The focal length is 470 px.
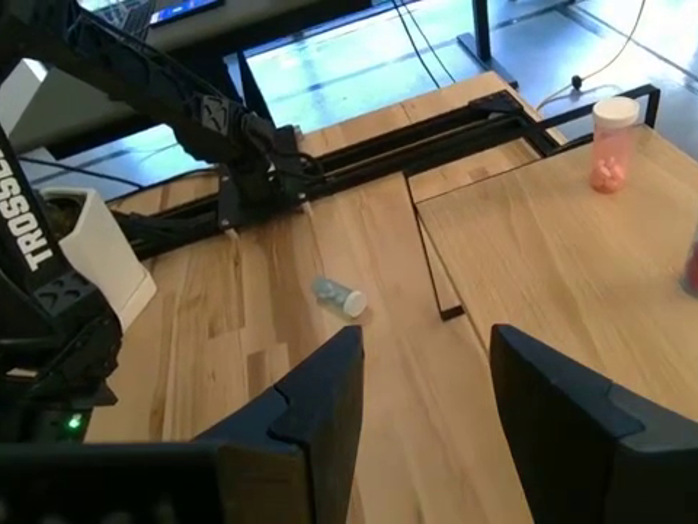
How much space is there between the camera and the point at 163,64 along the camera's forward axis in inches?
19.17

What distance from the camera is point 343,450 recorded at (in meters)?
0.080

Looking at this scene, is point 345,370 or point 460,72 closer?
point 345,370

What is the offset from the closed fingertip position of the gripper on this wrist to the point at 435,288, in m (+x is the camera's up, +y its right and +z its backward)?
(-0.009, 0.070, -0.378)

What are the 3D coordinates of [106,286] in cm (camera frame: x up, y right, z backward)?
(-2.6, -26.6, -54.4)

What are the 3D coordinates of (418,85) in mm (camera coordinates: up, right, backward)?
(954, 376, -2519)

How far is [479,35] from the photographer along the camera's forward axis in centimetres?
242.4

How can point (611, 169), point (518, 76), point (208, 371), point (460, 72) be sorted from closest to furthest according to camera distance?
1. point (611, 169)
2. point (208, 371)
3. point (518, 76)
4. point (460, 72)

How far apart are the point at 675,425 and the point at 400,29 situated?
3394 millimetres

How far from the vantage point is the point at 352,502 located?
368mm

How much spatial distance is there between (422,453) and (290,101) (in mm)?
2671

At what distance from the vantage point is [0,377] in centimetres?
30.5

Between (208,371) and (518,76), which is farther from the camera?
(518,76)

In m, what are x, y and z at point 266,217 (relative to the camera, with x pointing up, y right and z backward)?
(0.059, -0.108, -0.641)

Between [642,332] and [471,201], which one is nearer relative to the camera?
[642,332]

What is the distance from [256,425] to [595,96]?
2.370 meters

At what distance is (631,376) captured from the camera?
0.746 ft

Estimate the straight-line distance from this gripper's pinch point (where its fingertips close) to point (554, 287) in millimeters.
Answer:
198

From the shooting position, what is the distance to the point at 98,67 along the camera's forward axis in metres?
0.414

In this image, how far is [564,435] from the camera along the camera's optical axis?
0.068 m

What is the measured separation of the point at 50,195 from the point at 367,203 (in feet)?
1.184

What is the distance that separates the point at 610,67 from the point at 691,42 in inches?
16.09

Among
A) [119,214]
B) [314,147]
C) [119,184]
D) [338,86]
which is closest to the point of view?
[119,214]

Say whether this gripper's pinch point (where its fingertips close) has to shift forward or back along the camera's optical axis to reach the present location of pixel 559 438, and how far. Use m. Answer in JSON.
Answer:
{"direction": "back", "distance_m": 0.038}

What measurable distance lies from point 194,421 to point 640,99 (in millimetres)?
478

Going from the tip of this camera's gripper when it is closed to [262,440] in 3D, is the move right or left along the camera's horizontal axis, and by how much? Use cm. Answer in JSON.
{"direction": "left", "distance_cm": 3.1}

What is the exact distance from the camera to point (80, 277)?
0.368 metres
